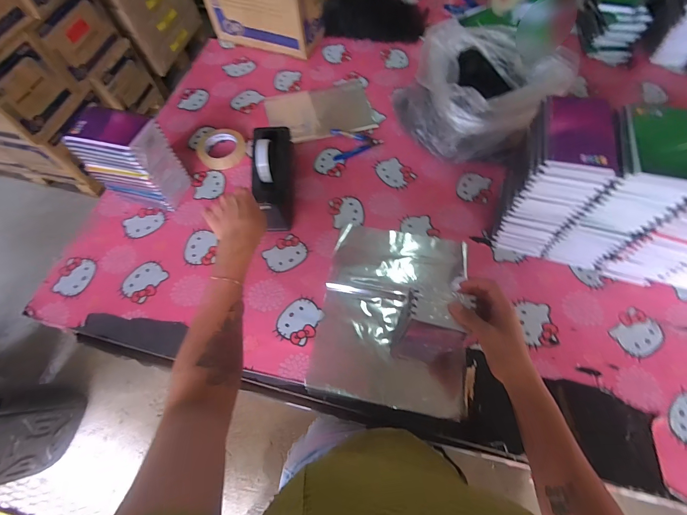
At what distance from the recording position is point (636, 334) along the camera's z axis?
57.0 cm

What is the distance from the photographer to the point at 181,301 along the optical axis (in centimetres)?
61.4

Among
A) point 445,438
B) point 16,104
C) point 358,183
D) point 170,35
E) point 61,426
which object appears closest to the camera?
point 445,438

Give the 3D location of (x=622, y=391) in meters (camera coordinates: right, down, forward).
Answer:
(0.448, 0.217, 0.529)

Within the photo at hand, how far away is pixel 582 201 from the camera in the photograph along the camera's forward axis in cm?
48.1

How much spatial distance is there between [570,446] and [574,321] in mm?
270

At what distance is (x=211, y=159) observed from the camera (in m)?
0.754

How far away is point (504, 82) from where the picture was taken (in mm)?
613

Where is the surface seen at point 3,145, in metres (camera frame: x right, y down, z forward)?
(-1.810, -0.596, 1.751)

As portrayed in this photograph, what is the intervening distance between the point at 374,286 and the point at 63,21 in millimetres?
2083

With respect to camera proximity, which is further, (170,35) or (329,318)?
(170,35)

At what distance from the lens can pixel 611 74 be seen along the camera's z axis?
0.879 m

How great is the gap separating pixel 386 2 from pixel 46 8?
5.248ft

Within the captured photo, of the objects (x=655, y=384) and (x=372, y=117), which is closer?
(x=655, y=384)

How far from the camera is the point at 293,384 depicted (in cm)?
54.2

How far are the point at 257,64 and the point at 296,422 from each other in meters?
1.287

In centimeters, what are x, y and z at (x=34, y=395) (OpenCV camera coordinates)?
(-117.1, 52.6, 124.6)

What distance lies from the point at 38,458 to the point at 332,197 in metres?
1.487

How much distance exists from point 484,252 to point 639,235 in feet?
0.743

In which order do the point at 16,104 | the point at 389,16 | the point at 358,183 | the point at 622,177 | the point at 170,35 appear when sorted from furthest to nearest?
the point at 170,35 → the point at 16,104 → the point at 389,16 → the point at 358,183 → the point at 622,177

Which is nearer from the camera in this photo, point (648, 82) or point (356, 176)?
point (356, 176)

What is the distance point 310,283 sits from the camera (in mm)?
625

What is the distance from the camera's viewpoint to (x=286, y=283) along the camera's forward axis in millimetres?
631
